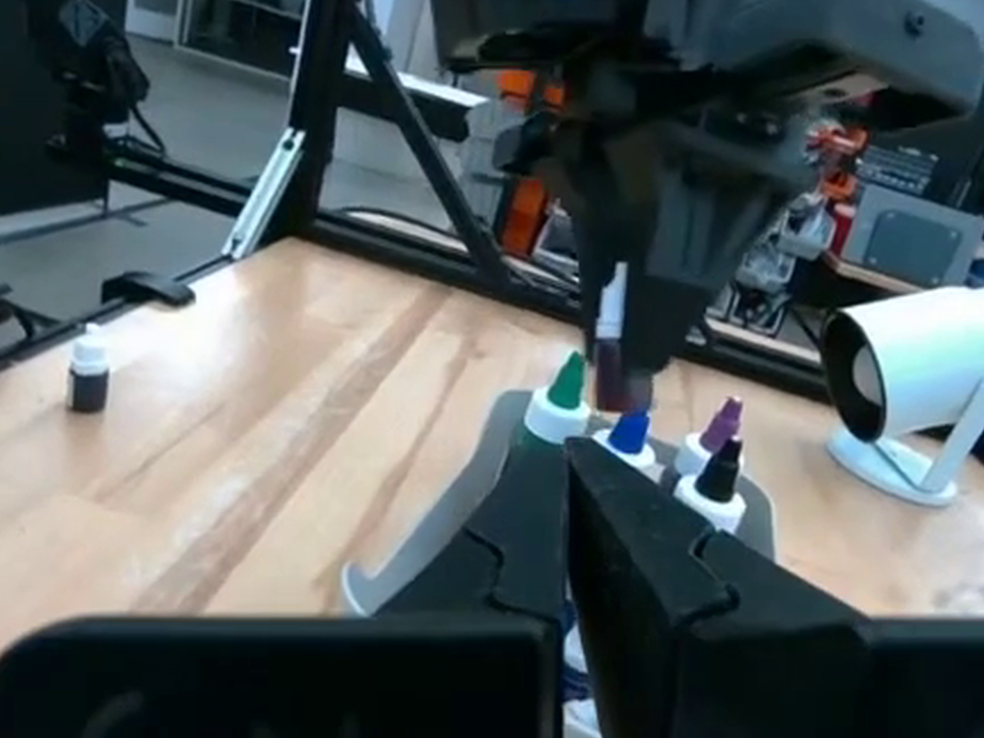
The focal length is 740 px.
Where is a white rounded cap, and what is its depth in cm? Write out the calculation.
Pixel: (545, 413)
Opposite edges: (529, 408), (585, 430)
Apparent size = √((585 - 529)² + (430 - 408)²) = 60 px
Real size ≈ 2.6 cm
Depth = focal length × real size / apparent size = 740 × 2.6 / 60 = 32.1 cm
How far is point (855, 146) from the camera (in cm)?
209.7
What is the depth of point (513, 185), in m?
2.609
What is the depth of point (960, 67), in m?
0.169
